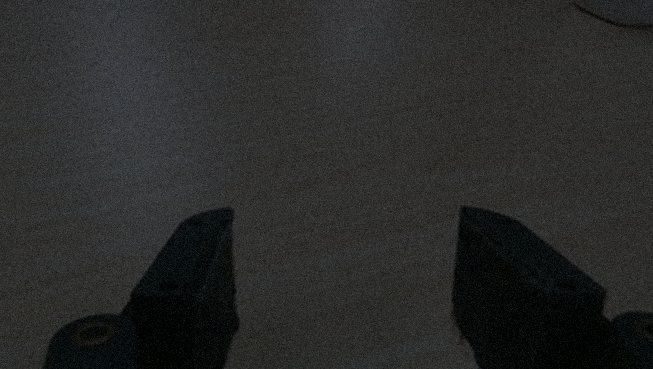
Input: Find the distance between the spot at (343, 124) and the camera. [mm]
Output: 246
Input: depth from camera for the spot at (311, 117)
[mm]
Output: 249
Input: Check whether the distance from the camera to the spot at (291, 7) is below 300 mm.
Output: No.
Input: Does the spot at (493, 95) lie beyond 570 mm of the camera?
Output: No.
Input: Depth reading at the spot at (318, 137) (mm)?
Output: 235
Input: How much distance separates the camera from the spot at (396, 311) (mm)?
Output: 156
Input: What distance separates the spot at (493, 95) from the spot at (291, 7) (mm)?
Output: 171
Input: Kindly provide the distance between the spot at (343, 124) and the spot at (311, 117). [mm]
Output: 16
